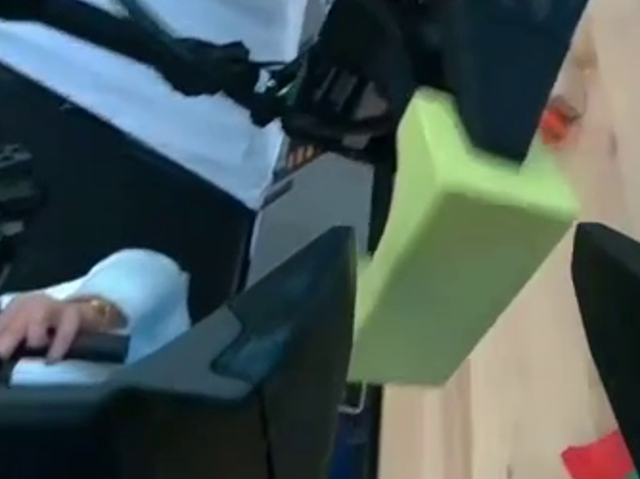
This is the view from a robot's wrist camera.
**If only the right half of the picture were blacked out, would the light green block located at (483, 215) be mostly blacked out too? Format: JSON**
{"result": "yes"}

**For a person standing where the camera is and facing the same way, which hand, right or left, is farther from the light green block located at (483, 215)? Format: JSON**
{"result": "left"}

